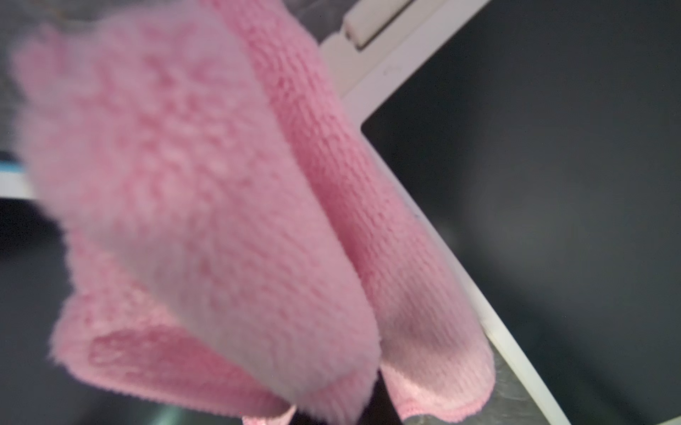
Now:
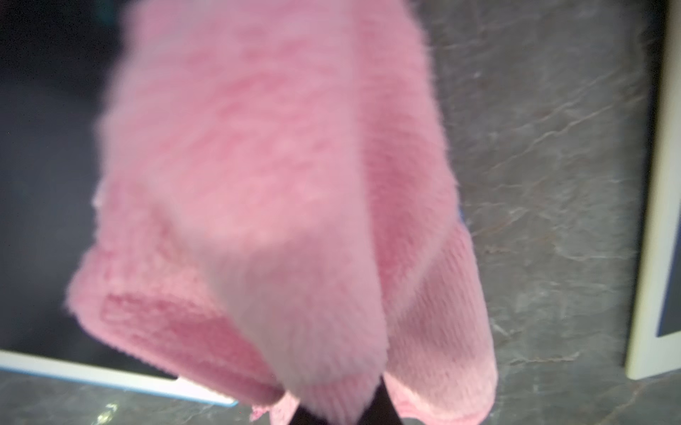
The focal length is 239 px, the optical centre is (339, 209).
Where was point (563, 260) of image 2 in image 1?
[509, 404]
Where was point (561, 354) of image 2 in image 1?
out of view
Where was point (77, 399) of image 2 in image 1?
out of view
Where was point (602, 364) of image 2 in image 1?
out of view
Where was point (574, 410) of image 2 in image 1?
out of view
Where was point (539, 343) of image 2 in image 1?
out of view
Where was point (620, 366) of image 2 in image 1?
out of view
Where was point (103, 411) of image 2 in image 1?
out of view
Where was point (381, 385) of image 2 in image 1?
on the gripper
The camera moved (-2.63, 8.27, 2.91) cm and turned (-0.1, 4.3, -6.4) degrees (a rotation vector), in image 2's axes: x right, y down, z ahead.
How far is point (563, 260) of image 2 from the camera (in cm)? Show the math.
Same point in image 1: (509, 404)
Lens distortion: small, but non-square pixels can throw off triangulation
Depth by eye ≈ 10.0 cm
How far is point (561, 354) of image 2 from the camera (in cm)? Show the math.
Same point in image 1: out of view, so can't triangulate
Depth by eye ≈ 11.9 cm
